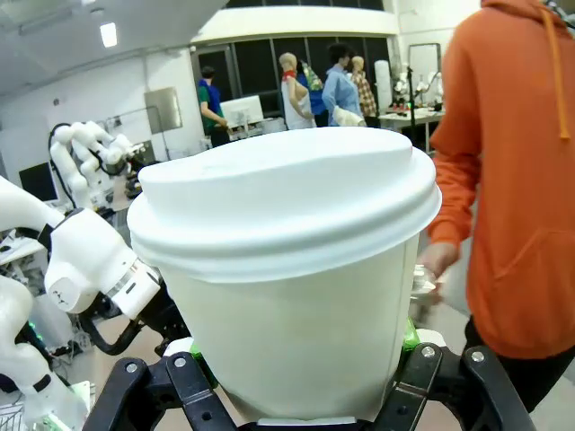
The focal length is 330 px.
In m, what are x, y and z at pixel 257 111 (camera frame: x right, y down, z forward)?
(-0.484, -1.779, 4.989)

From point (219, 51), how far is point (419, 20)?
4.67 metres

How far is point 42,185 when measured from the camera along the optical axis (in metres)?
2.34

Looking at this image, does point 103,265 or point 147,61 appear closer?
point 103,265

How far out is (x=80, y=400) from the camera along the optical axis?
2.223ft

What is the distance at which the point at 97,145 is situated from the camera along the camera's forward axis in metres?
1.98

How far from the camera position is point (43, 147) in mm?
4714

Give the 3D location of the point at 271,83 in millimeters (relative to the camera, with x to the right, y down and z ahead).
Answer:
(-339, -2966, 6472)

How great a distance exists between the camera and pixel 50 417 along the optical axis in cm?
54.5

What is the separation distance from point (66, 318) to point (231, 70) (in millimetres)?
5609

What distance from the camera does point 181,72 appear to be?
568.4cm

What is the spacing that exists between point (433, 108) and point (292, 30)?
3.67m

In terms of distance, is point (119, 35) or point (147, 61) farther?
point (147, 61)

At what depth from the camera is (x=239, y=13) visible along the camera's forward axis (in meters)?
5.51

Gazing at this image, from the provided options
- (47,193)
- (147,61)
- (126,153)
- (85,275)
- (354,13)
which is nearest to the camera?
(85,275)

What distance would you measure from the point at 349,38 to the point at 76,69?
228.64 inches

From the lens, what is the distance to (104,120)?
17.089 feet

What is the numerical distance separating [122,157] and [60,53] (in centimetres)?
320.3

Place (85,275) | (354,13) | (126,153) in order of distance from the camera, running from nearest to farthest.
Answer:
1. (85,275)
2. (126,153)
3. (354,13)

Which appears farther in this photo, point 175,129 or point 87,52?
point 175,129

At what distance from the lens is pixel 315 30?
6241 millimetres

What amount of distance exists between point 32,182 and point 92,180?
615 mm

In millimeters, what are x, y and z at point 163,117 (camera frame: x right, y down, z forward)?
(-2400, -2051, 5768)
